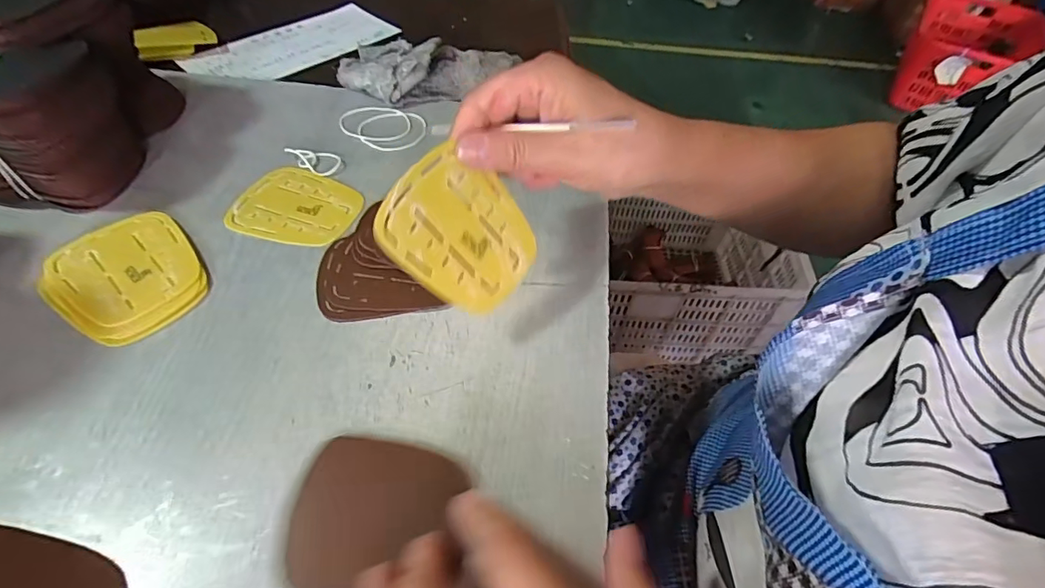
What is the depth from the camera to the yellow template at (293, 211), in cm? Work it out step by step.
Opposite edges: (239, 195), (354, 223)
Real size across the view ≈ 8.7 cm
Size in the image = sqrt((354 - 239)^2 + (223 - 195)^2) = 118 px
Focal length ≈ 500 px
Depth = focal length * real size / size in the image = 500 * 8.7 / 118 = 36.9 cm
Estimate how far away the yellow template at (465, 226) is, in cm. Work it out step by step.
Opposite edges: (395, 182), (522, 282)
Real size across the view ≈ 8.7 cm
Size in the image = sqrt((522 - 395)^2 + (282 - 182)^2) = 162 px
Depth = focal length * real size / size in the image = 500 * 8.7 / 162 = 26.9 cm
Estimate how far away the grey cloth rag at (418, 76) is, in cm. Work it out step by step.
Opposite edges: (337, 67), (522, 61)
Real size across the view ≈ 17.6 cm
Size in the image = sqrt((522 - 337)^2 + (67 - 61)^2) = 185 px
Depth = focal length * real size / size in the image = 500 * 17.6 / 185 = 47.6 cm
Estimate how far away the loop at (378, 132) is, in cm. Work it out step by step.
Opposite edges: (338, 119), (427, 136)
Real size across the view ≈ 7.8 cm
Size in the image = sqrt((427 - 338)^2 + (136 - 119)^2) = 91 px
Depth = focal length * real size / size in the image = 500 * 7.8 / 91 = 42.9 cm
